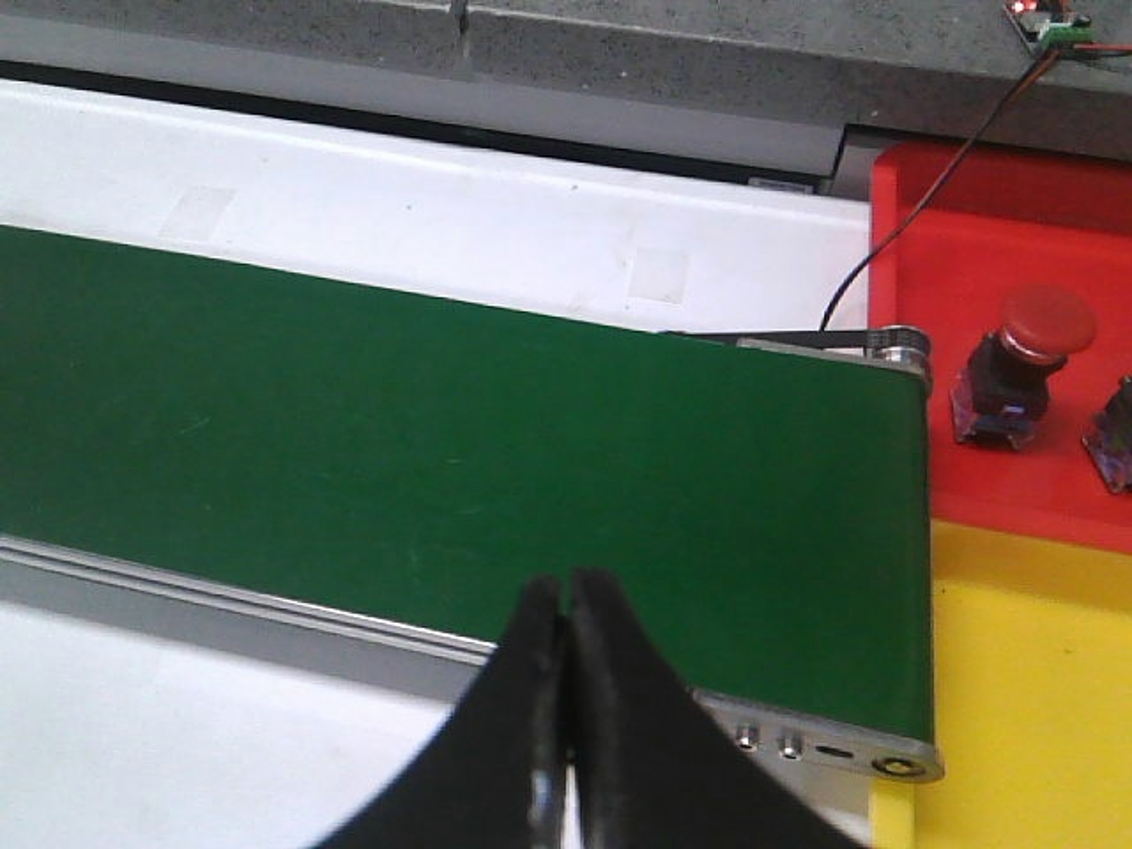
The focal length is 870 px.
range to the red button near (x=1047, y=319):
365mm.
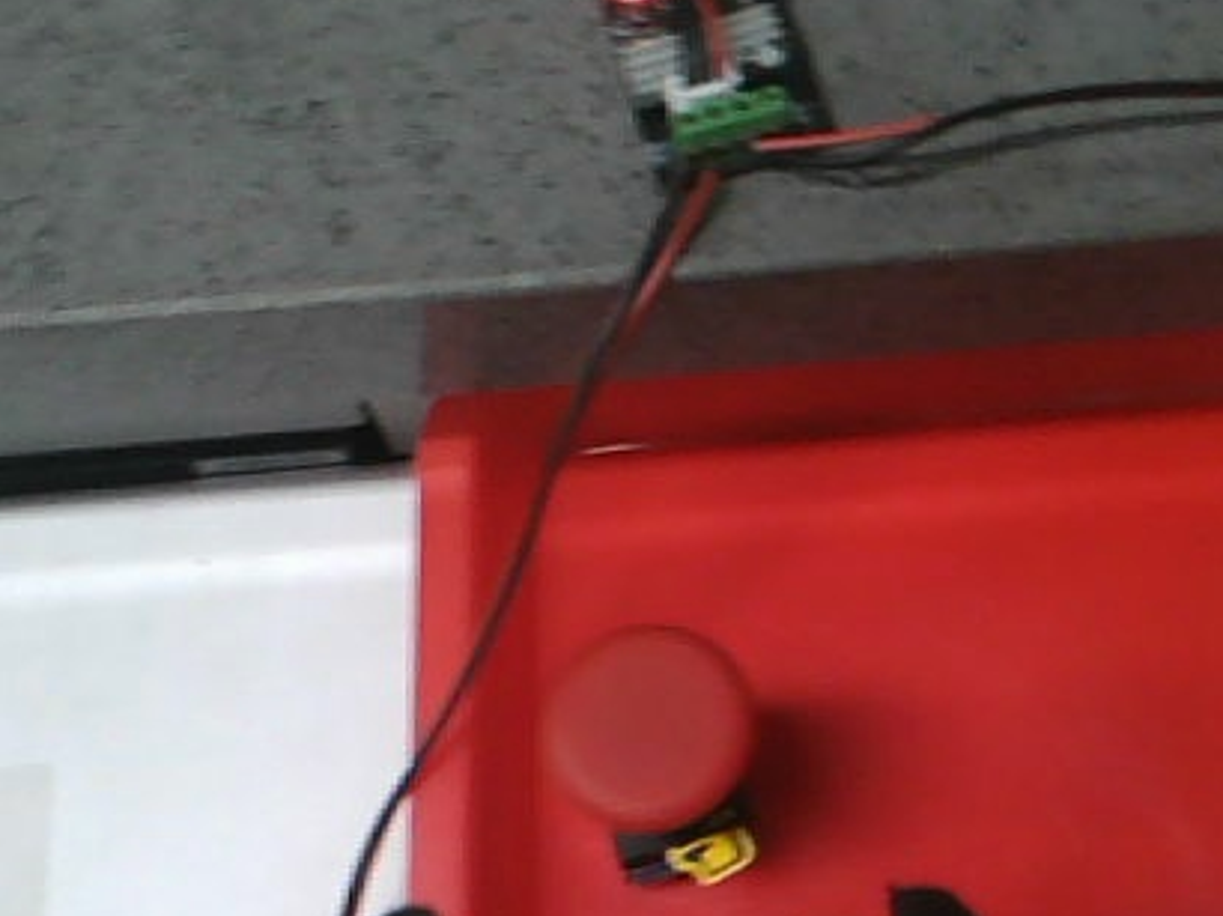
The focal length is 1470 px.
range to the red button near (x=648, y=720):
262mm.
